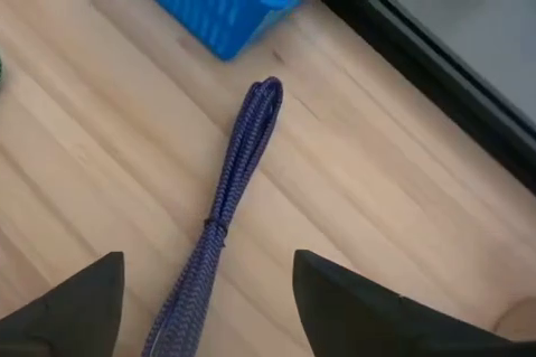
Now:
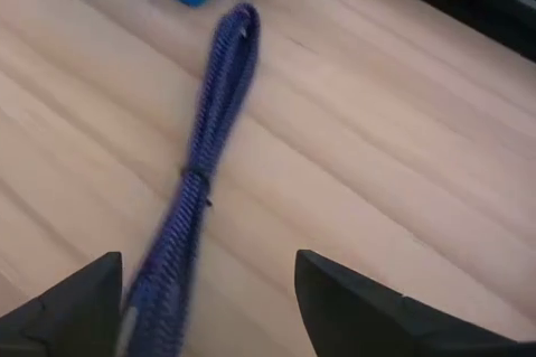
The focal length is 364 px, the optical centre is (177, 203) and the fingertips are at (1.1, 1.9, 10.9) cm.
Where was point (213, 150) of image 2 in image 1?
[233, 204]
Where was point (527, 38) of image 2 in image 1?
[481, 132]
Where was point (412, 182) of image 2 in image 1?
[380, 244]
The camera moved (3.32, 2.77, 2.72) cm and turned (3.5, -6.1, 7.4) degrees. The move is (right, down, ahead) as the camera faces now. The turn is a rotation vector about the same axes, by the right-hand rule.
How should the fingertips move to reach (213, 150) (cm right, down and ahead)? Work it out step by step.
Match in image 1: (233, 204)
Lens distortion: small
Corrected for the turn = (233, 204) rotated by (-3.5, 6.1, -7.4) degrees = (275, 217)
Parallax in y = 217 - 150 = 67 px
Pixels from centre = 217 - 203 = 14 px
Depth = (focal length * move down - pixels from centre * move ahead) / parallax = (364 * 2.77 - 14 * 2.72) / 67 = (1008.28 - 38.08) / 67 = 970.2 / 67 = 14.5 cm
Right of the camera = (x - centre x) * depth / focal length = (213 - 177) * 14.5 / 364 = 1.4 cm
Down from the camera = (y - centre y) * depth / focal length = (150 - 203) * 14.5 / 364 = -2.1 cm
Offset = (right, down, depth) - fingertips = (1.4, -2.1, 14.5) - (1.1, 1.9, 10.9) = (0.3, -4.0, 3.6) cm
Between the fingers? no
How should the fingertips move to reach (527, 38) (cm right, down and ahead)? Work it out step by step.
Match in image 1: (481, 132)
Lens distortion: small
Corrected for the turn = (481, 132) rotated by (-3.5, 6.1, -7.4) degrees = (536, 104)
Parallax in y = 104 - 38 = 66 px
Pixels from centre = 104 - 203 = -99 px
Depth = (focal length * move down - pixels from centre * move ahead) / parallax = (364 * 2.77 - (-99) * 2.72) / 66 = (1008.28 - (-269.28)) / 66 = 1277.56 / 66 = 19.4 cm
Right of the camera ~ 18.8 cm
Down from the camera ~ -8.9 cm
Offset = (right, down, depth) - fingertips = (18.8, -8.9, 19.4) - (1.1, 1.9, 10.9) = (17.7, -10.8, 8.5) cm
Between the fingers? no
